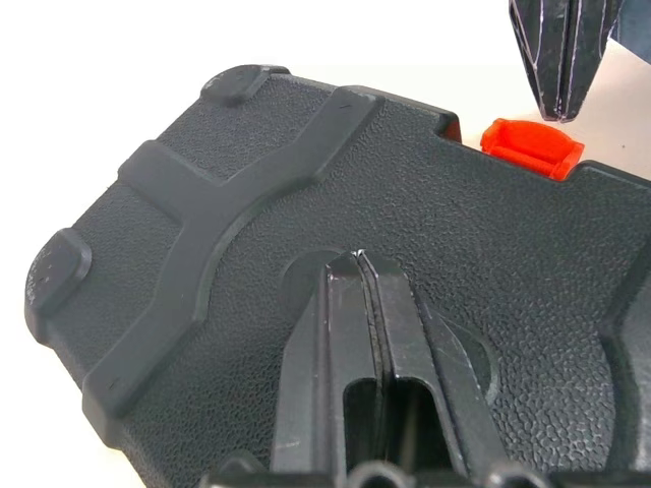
[request] Which is farther away in this picture, the surface at column 232, row 388 or the surface at column 472, row 372?
[reply] The surface at column 232, row 388.
[request] If I'm looking through this camera, how far away is the surface at column 602, row 385?
[reply] 0.077m.
[request] I need to know if the surface at column 513, row 133 is closer than 0.27m to the camera. Return a boolean.
[reply] True
[request] Okay, the surface at column 365, row 275 versus the surface at column 102, row 231: which one's closer to the camera?
[reply] The surface at column 365, row 275.
[request] If you stretched a string from the surface at column 472, row 372 straight to the surface at column 332, row 310, how long would it be?
[reply] 0.024m.
